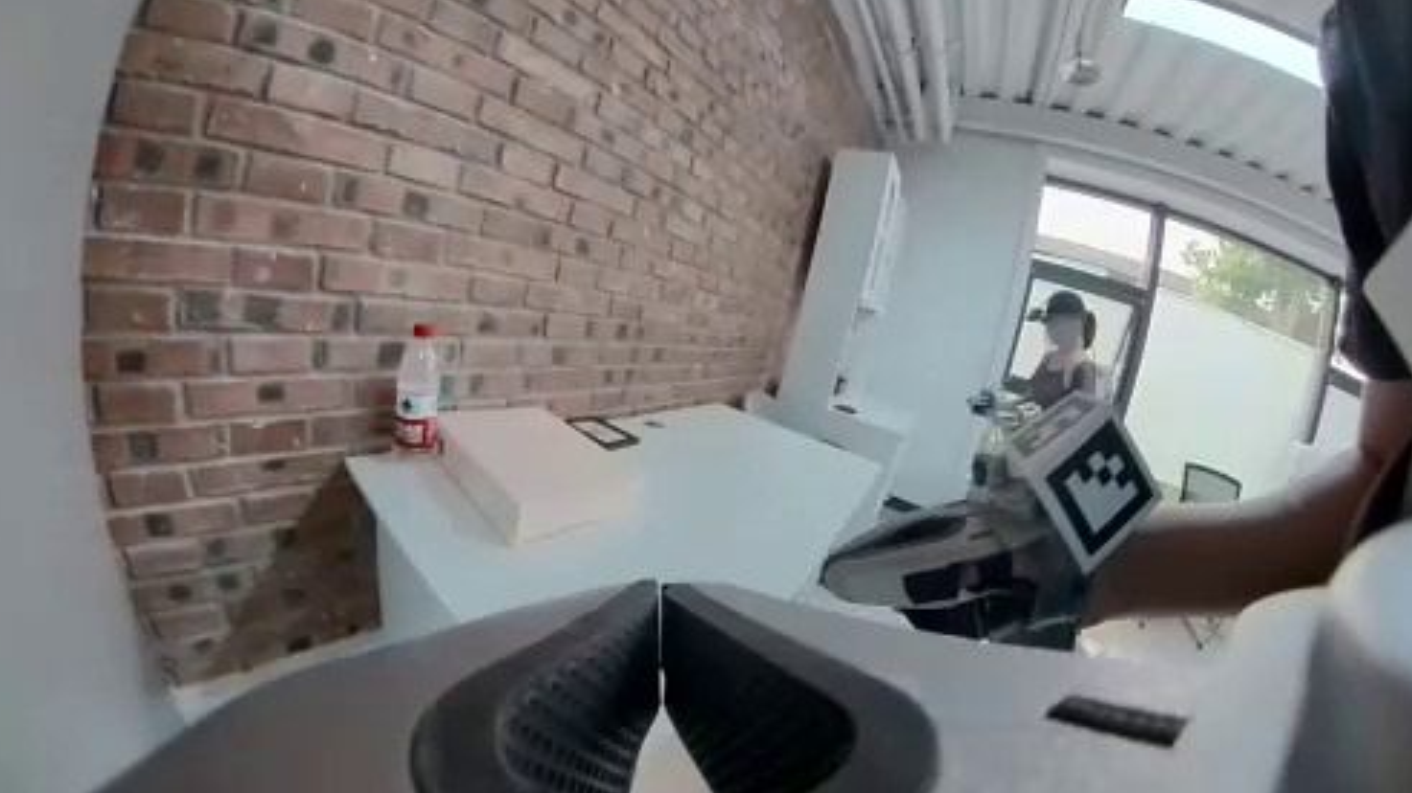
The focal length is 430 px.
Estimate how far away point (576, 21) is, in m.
0.694
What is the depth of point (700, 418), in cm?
134.1
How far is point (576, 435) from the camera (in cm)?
79.4
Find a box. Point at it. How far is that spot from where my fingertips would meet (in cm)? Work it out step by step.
Where the fingertips would meet: at (684, 572), depth ≈ 11.0 cm
Box: at (533, 475), depth ≈ 59.8 cm
Ahead = object depth - fingertip depth = 59.8 - 11.0 = 48.8 cm
Right of the fingertips ≈ -18.2 cm
Down from the fingertips ≈ 9.3 cm
Distance = sqrt(ahead^2 + right^2 + down^2) = sqrt(48.8^2 + (-18.2)^2 + 9.3^2) = 52.9 cm
